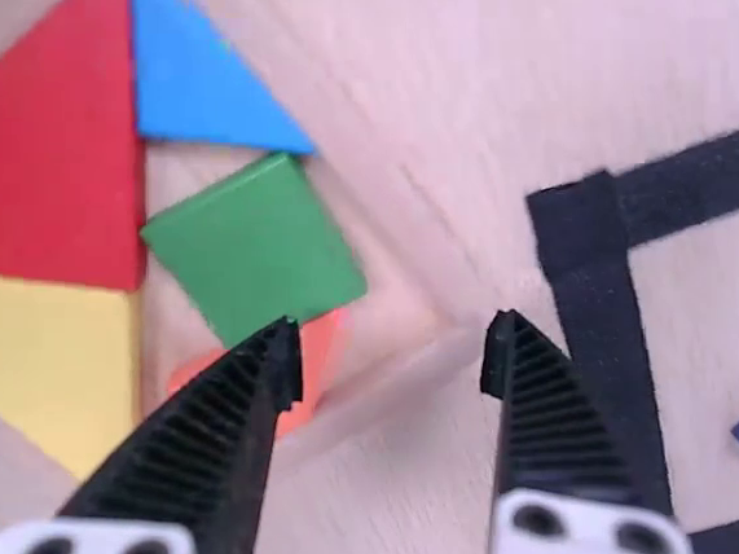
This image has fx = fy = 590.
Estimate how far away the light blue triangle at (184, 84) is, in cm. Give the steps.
Real span ≈ 2.4 cm
Opposite edges: (138, 123), (231, 46)
Span in the image = √((231 - 138)² + (123 - 46)²) = 121 px
Depth = focal length × real span / span in the image = 590 × 2.4 / 121 = 11.7 cm
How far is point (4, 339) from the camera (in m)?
0.135
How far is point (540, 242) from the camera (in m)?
0.135
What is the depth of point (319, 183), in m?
0.127
